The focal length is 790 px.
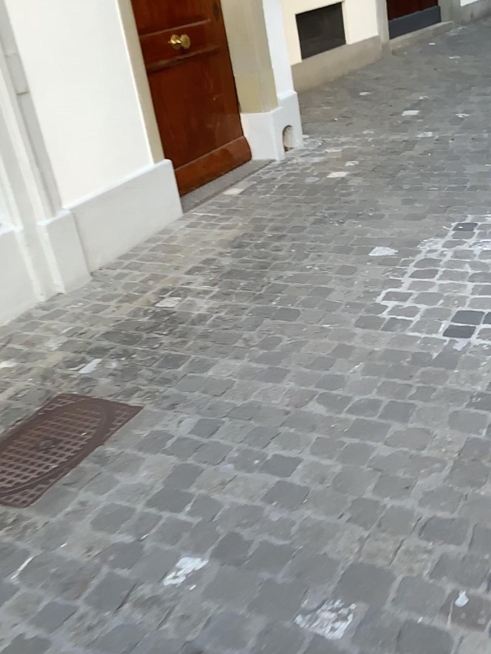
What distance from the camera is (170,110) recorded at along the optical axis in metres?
4.46

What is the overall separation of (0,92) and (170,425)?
5.49 feet

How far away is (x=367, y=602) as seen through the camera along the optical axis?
64.8 inches

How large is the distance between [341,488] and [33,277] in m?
1.96

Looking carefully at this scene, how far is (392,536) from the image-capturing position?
181 centimetres

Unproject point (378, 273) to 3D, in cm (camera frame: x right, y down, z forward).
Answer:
(53, -22, 317)

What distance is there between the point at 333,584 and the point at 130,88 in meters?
2.90

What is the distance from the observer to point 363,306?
2.91 m

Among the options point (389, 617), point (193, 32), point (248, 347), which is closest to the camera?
point (389, 617)

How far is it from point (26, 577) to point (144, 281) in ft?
5.90

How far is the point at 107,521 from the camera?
2.04m

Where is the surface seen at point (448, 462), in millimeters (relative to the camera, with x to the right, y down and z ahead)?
(525, 350, 2020)

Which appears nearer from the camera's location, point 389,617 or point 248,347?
point 389,617

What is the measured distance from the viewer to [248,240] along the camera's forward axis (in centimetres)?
376

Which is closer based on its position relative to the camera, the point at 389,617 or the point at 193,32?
the point at 389,617

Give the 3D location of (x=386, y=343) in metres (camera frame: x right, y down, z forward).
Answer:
(0.47, 0.06, 2.63)

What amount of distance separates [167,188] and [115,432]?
2012 mm

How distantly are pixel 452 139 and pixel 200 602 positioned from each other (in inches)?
147

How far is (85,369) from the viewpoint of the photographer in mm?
2819

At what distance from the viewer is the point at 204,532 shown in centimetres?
194

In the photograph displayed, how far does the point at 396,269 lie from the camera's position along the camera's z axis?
3169 millimetres

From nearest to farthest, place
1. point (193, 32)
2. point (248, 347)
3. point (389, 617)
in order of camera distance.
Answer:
point (389, 617) → point (248, 347) → point (193, 32)
